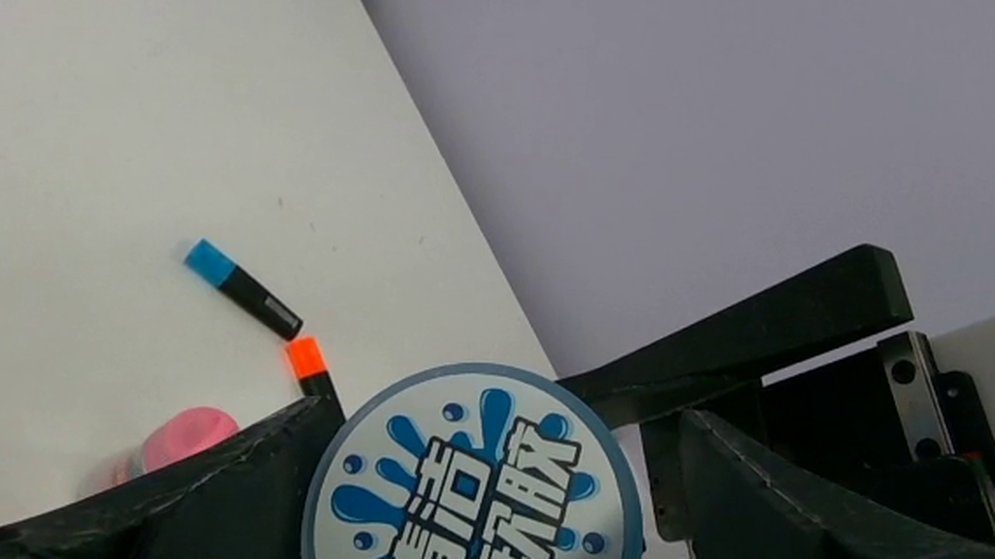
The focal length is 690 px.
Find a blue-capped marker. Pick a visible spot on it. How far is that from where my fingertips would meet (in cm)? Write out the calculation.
Where the fingertips would meet: at (502, 418), depth: about 14.9 cm
Blue-capped marker: at (205, 256), depth: about 53.6 cm
Ahead = object depth - fingertip depth = 53.6 - 14.9 = 38.7 cm
Right of the fingertips: about -24.9 cm
Down from the fingertips: about -8.3 cm
Total distance = sqrt(ahead^2 + right^2 + down^2) = sqrt(38.7^2 + (-24.9)^2 + (-8.3)^2) = 46.8 cm
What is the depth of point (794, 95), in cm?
71.8
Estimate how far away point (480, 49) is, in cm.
86.3
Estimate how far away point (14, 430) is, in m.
0.40
